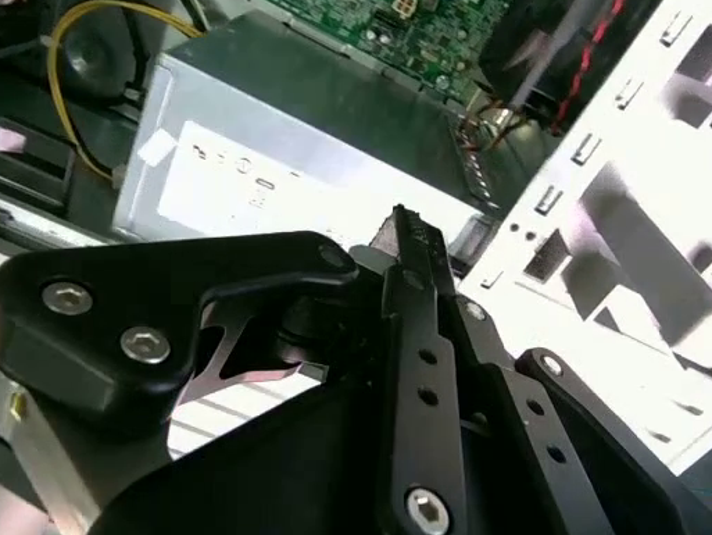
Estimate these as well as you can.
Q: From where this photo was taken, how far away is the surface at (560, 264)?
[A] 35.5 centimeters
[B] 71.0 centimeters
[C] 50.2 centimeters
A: A
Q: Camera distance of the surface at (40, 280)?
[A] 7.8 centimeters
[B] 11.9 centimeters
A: A
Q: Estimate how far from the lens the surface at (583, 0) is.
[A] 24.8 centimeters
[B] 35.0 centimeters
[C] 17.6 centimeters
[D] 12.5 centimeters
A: C
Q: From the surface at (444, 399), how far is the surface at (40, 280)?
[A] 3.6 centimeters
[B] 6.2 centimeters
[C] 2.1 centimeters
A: B
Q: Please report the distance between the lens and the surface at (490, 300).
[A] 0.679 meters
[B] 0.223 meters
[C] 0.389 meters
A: B
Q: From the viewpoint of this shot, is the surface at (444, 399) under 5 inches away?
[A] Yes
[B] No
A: A
